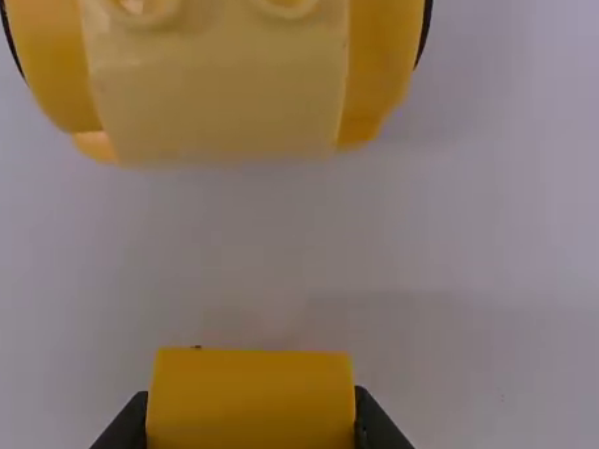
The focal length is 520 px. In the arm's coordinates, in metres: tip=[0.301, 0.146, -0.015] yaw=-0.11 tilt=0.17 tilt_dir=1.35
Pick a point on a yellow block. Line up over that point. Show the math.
Yellow block: at (248, 433)
Where the gripper would land: (247, 419)
Gap right in the picture ≈ -0.001 m
Gap up in the picture ≈ 0.007 m (measured parallel to the ground, though from here the point appears below the landing spot)
Picture right, in the arm's axes = (cos(yaw), sin(yaw)) = (cos(-0.11), sin(-0.11)) = (0.994, -0.110)
Picture up, in the arm's axes = (-sin(yaw), cos(yaw)) = (0.110, 0.994)
Move = gap right × picture right + gap up × picture up = -0.001 × (0.994, -0.110) + 0.007 × (0.110, 0.994) = (0.000, 0.007) m
Goal = tip + move = (0.301, 0.146) + (0.000, 0.007) = (0.301, 0.153) m
Distance to move = √(0.000² + 0.007²) = 0.007 m
Already lined up (within 0.02 m)? 0.007 < 0.02, so yes
